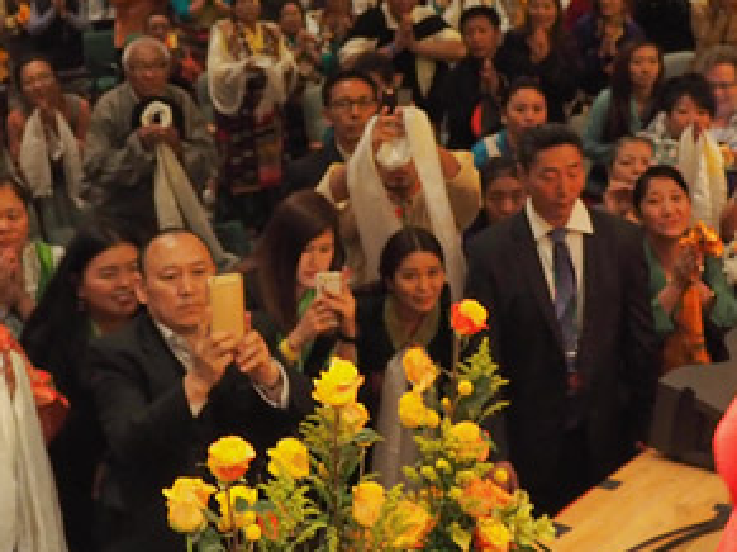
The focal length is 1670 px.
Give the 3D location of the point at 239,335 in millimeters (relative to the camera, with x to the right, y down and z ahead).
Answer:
(-238, 109, 3116)

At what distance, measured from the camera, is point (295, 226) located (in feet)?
15.1

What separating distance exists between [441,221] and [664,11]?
4.64 metres

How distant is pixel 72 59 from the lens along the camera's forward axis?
9559 millimetres

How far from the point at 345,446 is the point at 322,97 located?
5.33m

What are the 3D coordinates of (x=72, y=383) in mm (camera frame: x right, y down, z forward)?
(-709, 256, 4058)

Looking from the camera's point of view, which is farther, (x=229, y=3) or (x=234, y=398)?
(x=229, y=3)

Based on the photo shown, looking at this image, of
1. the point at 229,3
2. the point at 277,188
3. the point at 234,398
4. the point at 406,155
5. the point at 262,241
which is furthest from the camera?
the point at 229,3

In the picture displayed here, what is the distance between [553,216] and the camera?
4661 millimetres

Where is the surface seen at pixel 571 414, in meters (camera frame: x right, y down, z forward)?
(0.55, 0.37, 4.52)

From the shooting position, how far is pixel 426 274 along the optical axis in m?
4.35

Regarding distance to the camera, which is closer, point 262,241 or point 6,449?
point 6,449

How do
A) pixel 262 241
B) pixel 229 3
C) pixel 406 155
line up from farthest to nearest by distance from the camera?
pixel 229 3 > pixel 406 155 > pixel 262 241

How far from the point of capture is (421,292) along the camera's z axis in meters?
4.35

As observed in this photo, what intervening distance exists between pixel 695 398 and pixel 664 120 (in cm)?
270

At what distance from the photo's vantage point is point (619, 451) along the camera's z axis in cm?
463

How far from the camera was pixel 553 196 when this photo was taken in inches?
182

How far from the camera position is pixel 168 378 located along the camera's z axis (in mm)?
3762

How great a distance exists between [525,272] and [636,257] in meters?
0.34

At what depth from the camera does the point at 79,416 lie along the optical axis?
385 centimetres

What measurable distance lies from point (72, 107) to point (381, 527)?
15.7 feet

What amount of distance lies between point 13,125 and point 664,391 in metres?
3.70

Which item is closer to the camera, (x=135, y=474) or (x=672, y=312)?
(x=135, y=474)
